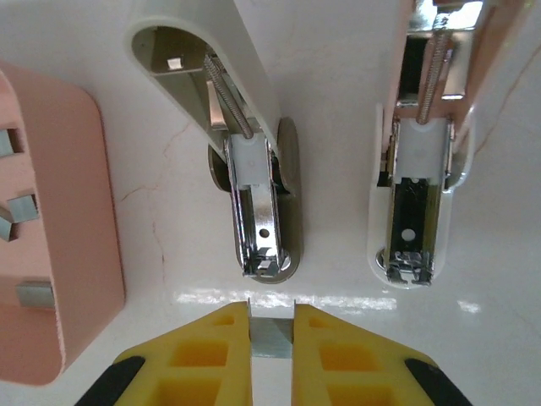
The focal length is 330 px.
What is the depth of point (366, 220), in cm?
12.8
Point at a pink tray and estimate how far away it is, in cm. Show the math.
Pixel: (66, 249)
Edges: (62, 82), (62, 370)
Size in pixels = 370 - 82 = 288 px
Physical size ≈ 11.4 cm
Depth = focal length · physical size / size in pixels = 330 · 11.4 / 288 = 13.1 cm
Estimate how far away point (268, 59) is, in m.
0.13
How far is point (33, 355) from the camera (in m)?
0.15
